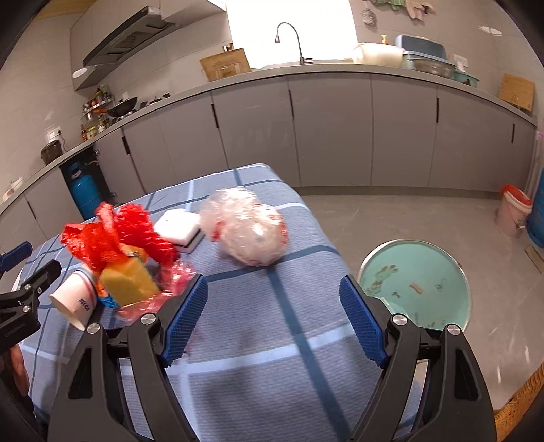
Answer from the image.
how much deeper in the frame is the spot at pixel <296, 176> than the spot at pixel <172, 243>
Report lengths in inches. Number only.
37.2
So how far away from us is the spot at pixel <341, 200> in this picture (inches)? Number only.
47.4
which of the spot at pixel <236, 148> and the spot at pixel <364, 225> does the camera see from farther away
spot at pixel <236, 148>
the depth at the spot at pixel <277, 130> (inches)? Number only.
41.7
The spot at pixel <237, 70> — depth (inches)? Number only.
46.9
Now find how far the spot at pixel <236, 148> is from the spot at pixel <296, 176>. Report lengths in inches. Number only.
15.5
